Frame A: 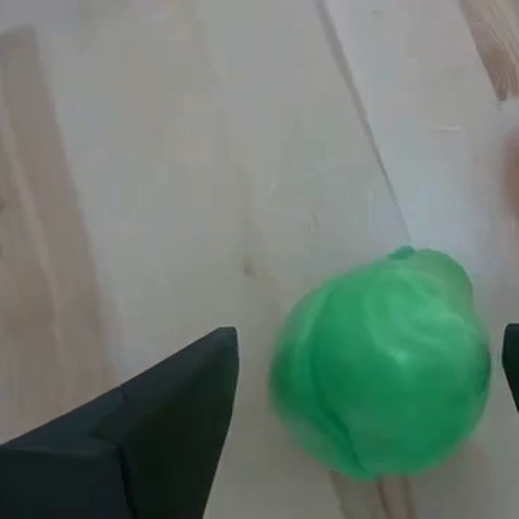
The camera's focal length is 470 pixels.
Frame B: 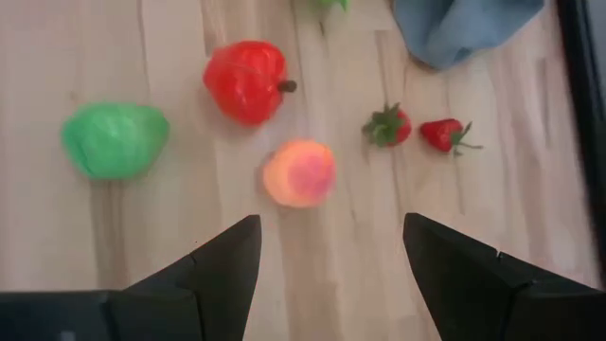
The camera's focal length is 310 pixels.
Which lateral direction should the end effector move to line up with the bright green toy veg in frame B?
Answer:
left
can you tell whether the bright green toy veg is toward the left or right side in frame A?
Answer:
right
